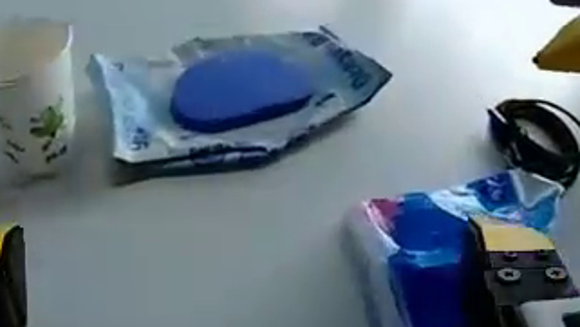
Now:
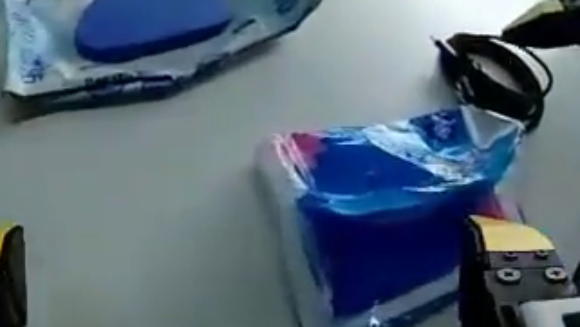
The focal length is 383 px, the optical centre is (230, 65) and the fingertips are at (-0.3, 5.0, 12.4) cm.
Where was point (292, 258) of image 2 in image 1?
[379, 305]
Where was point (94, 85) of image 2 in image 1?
[197, 154]
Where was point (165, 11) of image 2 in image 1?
[252, 85]
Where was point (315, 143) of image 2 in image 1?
[392, 207]
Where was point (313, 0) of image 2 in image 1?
[384, 76]
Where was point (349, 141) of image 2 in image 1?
[420, 205]
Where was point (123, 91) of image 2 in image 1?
[224, 160]
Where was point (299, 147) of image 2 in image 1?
[379, 211]
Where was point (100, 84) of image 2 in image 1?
[202, 153]
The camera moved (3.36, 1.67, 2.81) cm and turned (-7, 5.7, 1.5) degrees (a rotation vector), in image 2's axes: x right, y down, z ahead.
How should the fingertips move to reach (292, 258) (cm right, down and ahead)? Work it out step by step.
Match in image 1: (379, 305)
Lens distortion: too large to triangulate
Depth ≈ 14.0 cm
Right of the camera ≈ 2.5 cm
Down from the camera ≈ 7.8 cm
Offset = (right, down, depth) − fingertips = (2.5, 7.8, 14.0) − (-0.3, 5.0, 12.4) = (2.8, 2.8, 1.6) cm
Between the fingers? no
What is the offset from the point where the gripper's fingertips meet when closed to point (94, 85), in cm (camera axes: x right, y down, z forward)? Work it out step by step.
Match in image 1: (197, 154)
Lens distortion: too large to triangulate
Depth ≈ 20.4 cm
Right of the camera ≈ -7.6 cm
Down from the camera ≈ 1.1 cm
Offset = (right, down, depth) − fingertips = (-7.6, 1.1, 20.4) − (-0.3, 5.0, 12.4) = (-7.3, -3.9, 8.0) cm
Between the fingers? no
